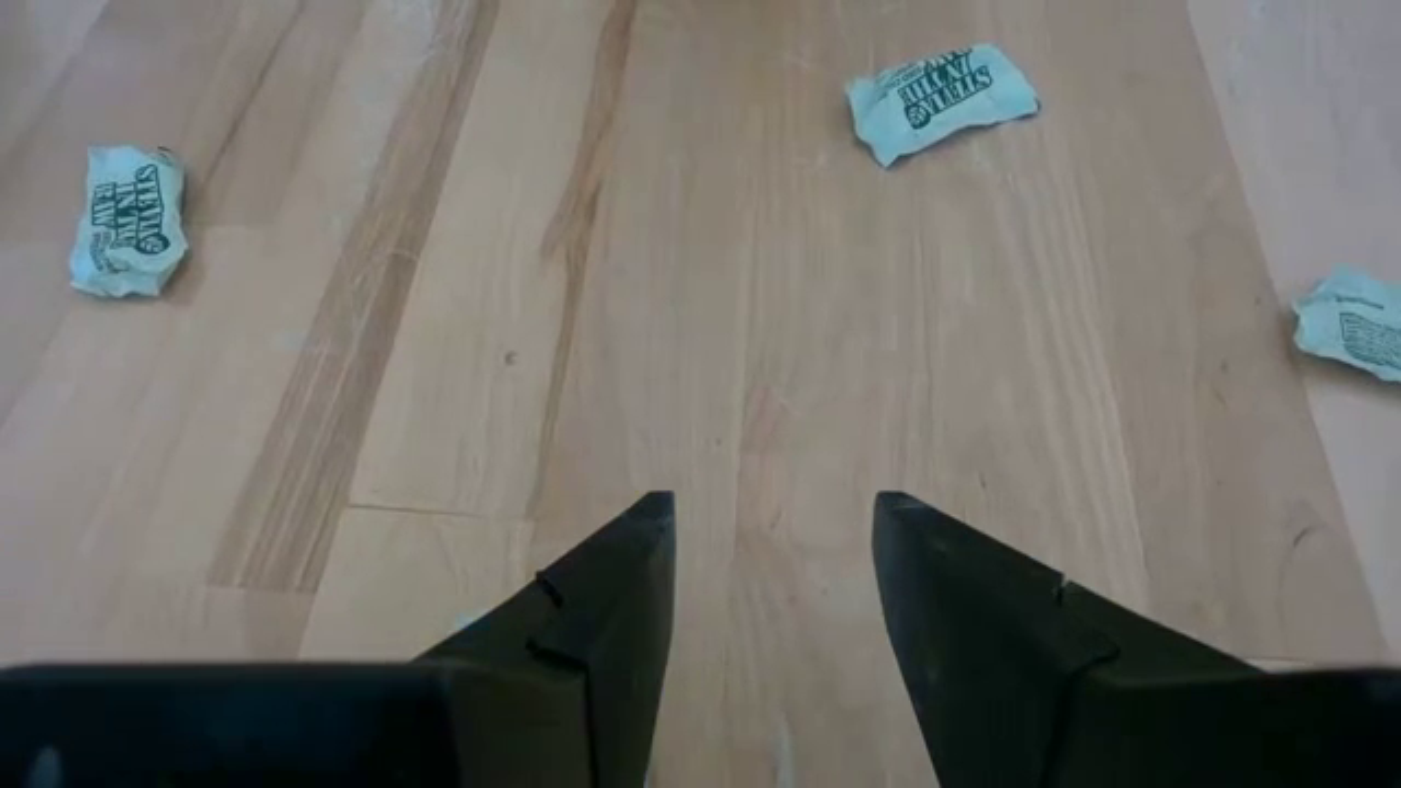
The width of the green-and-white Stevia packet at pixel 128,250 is 28 millimetres.
